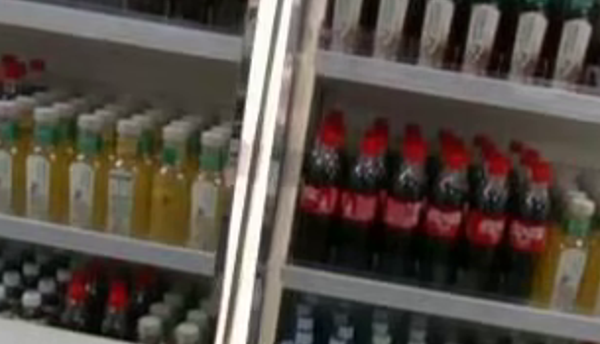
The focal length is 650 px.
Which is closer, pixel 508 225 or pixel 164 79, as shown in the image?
pixel 508 225

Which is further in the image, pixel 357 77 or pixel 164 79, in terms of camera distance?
pixel 164 79

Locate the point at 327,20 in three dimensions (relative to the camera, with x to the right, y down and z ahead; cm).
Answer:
(4.6, -24.3, 107.3)

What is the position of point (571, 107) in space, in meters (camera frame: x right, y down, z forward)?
(0.429, -0.101, 1.010)

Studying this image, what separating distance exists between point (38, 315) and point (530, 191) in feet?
2.90

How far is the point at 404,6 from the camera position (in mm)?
1062

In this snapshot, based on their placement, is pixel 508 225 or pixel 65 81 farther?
pixel 65 81

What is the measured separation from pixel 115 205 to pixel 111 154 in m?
0.09

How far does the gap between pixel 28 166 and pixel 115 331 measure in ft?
1.06

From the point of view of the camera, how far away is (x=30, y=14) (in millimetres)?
1098

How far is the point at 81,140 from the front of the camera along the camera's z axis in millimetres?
1129

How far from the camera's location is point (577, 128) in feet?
4.40

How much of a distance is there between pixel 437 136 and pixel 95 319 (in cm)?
75.0

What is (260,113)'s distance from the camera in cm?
95.9

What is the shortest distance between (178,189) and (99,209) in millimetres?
146

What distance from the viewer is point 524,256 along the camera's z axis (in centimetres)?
105.6

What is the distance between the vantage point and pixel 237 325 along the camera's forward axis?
1.00 m

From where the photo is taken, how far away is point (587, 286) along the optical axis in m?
1.04

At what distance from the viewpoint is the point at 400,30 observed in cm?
107.3

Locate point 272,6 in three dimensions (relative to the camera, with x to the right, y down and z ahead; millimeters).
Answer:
(-38, -231, 941)

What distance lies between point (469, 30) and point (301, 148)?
13.03 inches
